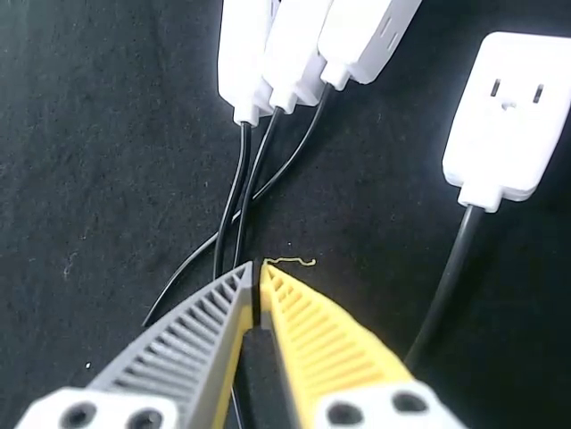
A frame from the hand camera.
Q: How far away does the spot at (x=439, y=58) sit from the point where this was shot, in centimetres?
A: Approximately 16.4 cm.
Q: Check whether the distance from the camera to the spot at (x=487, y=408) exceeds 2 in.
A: Yes.
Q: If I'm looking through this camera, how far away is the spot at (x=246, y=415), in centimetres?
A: The depth is 16.0 cm.
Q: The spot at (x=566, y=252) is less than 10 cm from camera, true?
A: No.
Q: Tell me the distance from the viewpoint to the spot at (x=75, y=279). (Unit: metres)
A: 0.214 m or so.
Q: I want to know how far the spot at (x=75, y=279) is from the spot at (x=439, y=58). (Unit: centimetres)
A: ~20.3 cm
